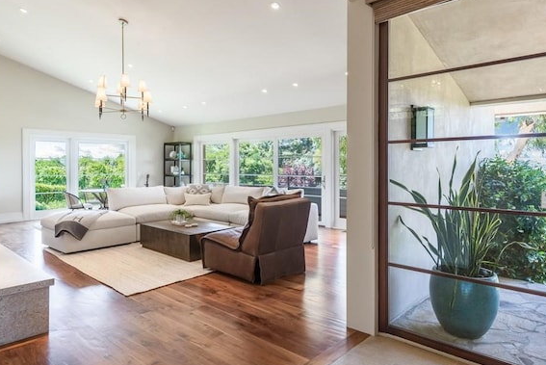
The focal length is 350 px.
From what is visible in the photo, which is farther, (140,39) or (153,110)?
(153,110)

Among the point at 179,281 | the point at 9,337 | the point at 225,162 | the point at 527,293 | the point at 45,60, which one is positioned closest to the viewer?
the point at 527,293

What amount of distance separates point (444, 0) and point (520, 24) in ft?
1.52

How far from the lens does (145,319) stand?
2821 mm

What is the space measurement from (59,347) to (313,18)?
3962 millimetres

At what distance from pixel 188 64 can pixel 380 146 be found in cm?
460

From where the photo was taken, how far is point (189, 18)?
4.63 metres

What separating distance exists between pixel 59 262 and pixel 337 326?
3661 millimetres

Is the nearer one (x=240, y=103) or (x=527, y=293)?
(x=527, y=293)

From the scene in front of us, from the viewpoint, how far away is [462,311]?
2280 millimetres

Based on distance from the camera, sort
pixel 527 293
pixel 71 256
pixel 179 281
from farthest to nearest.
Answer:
pixel 71 256
pixel 179 281
pixel 527 293

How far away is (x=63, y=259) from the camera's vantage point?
462 centimetres

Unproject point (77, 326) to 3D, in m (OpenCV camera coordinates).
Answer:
(-1.47, 1.09, 2.70)

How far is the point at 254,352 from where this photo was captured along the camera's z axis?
2299 millimetres

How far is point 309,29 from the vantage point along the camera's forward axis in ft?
14.3

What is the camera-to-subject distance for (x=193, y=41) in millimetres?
5267

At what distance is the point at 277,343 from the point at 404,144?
1.68 meters

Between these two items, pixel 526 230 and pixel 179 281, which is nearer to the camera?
pixel 526 230

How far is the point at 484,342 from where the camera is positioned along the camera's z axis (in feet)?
7.17

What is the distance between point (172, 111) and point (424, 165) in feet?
25.4

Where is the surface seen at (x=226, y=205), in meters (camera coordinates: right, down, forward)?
(-0.85, 0.43, 6.53)

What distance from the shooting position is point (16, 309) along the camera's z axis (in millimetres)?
2510

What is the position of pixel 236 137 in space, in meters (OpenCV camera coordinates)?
(-0.90, -1.12, 8.78)
